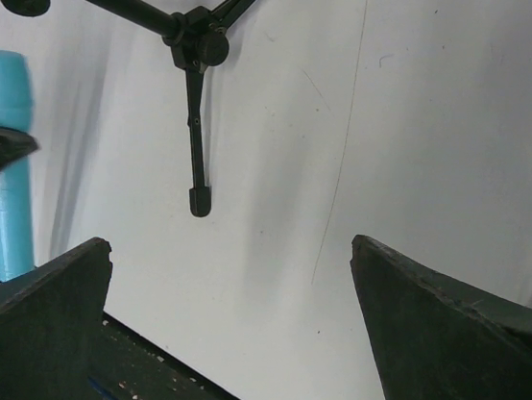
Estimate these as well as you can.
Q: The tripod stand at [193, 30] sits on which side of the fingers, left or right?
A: Left.
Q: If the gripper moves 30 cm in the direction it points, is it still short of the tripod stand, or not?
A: No.
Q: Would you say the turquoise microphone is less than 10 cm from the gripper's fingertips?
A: No.
